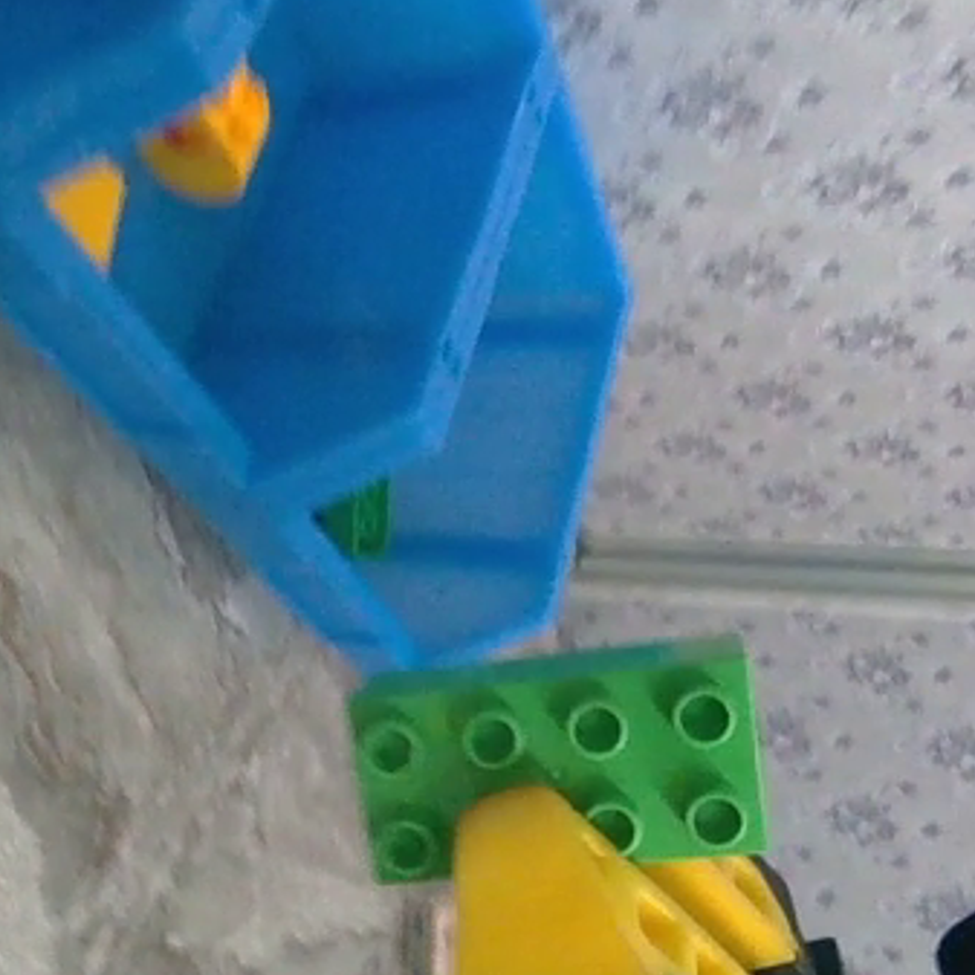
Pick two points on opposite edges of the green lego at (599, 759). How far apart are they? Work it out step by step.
Actual span ≈ 6.1 cm
Opposite edges: (364, 785), (755, 743)
Apparent span = √((755 − 364)² + (785 − 743)²) = 393 px
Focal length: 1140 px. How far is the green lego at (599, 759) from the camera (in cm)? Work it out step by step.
Depth = focal length × actual span ÷ apparent span = 1140 × 6.1 ÷ 393 = 17.7 cm
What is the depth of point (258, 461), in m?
0.402
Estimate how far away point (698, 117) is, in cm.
54.9
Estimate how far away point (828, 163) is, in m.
0.556
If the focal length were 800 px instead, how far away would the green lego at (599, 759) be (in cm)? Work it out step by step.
Depth = focal length × actual span ÷ apparent span = 800 × 6.1 ÷ 393 = 12.4 cm
